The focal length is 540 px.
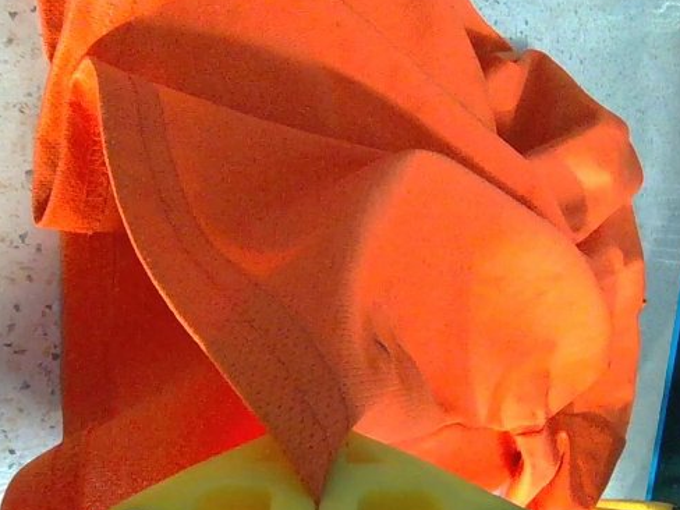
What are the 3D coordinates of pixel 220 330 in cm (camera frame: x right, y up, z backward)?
(-2.0, -1.3, -9.2)

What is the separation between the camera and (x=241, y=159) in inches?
6.02

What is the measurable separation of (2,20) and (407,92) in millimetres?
137

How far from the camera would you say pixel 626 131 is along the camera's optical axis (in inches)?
13.05

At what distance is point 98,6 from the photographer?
0.142 m

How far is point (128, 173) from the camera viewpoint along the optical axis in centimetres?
12.0

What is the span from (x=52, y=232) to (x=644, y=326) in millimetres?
635

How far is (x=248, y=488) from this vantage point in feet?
0.228

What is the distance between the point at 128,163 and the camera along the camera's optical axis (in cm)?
12.2

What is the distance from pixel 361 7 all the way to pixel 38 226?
0.464ft

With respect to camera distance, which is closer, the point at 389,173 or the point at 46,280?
the point at 46,280

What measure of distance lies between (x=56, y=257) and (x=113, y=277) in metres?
0.019

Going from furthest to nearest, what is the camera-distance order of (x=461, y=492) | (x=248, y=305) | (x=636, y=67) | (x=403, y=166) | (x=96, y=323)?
(x=636, y=67) → (x=403, y=166) → (x=96, y=323) → (x=248, y=305) → (x=461, y=492)

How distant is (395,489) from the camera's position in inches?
2.76

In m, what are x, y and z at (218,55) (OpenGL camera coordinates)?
(-0.038, 0.062, -0.167)

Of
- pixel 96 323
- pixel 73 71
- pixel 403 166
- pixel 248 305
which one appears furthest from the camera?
pixel 403 166

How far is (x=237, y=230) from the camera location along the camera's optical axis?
0.476 ft

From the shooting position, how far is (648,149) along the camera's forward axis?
0.558 meters

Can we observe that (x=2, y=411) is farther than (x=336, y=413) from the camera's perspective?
Yes

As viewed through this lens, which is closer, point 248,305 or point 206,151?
point 248,305

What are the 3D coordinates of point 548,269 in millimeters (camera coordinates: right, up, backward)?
(99, -7, -263)

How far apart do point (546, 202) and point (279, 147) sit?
16.8 centimetres

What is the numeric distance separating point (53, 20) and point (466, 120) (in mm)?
158
